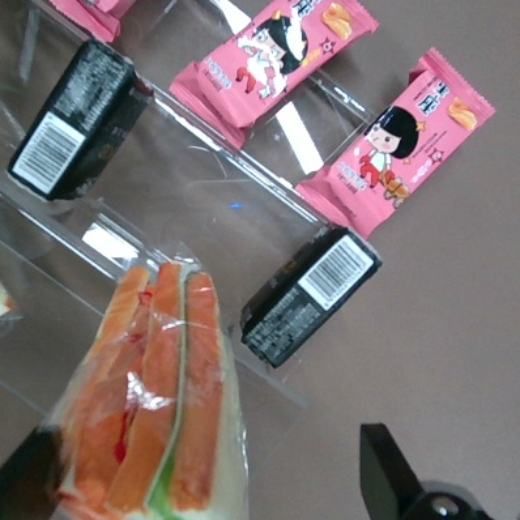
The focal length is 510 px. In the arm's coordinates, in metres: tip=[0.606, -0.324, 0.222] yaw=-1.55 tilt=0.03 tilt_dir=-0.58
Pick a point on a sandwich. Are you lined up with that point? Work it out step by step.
Sandwich: at (158, 414)
Where the gripper would land: (217, 429)
Gap right in the picture: about -0.017 m
Gap up in the picture: about 0.006 m
Picture right, in the arm's axes = (cos(yaw), sin(yaw)) = (cos(-1.55), sin(-1.55)) = (0.021, -1.000)
Picture up, in the arm's axes = (-sin(yaw), cos(yaw)) = (1.000, 0.021)
Move = gap right * picture right + gap up * picture up = -0.017 * (0.021, -1.000) + 0.006 * (1.000, 0.021) = (0.006, 0.017) m
New position = tip + move = (0.606, -0.324) + (0.006, 0.017) = (0.612, -0.307) m
Length of the move = sqrt(0.006^2 + 0.017^2) = 0.018 m
Lined up (within 0.02 m)? 0.018 < 0.02, so yes
